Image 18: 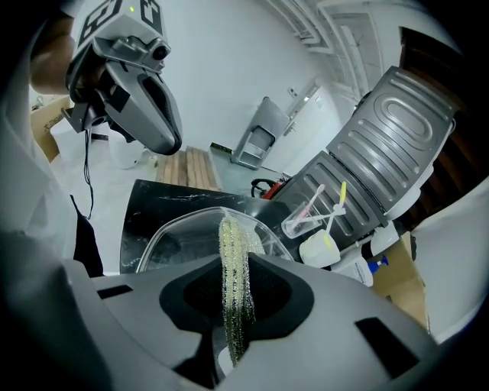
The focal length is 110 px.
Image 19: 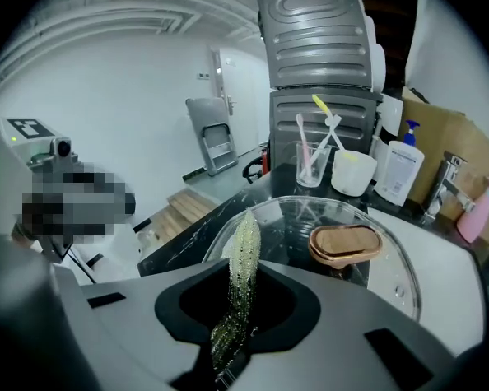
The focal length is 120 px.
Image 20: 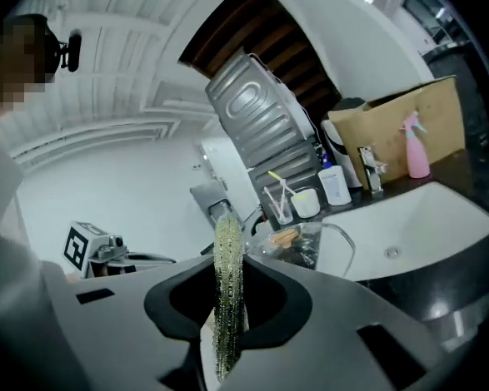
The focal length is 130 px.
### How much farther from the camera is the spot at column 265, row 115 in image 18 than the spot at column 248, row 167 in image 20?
0.52 meters.

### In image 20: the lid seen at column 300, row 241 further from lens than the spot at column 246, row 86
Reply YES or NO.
NO.

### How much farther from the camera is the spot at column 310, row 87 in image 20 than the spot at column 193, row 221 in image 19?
0.21 meters.

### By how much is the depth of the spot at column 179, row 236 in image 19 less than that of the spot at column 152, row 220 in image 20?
1.30 meters.

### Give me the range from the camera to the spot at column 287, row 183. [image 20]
0.84 meters.

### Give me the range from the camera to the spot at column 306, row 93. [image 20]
1.58 meters.

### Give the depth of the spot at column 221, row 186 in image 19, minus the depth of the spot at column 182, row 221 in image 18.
1.45 meters.

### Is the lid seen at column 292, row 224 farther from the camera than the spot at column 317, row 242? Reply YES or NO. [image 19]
YES.

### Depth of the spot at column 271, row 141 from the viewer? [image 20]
0.79 meters.

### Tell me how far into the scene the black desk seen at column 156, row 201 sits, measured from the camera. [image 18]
0.17 meters.

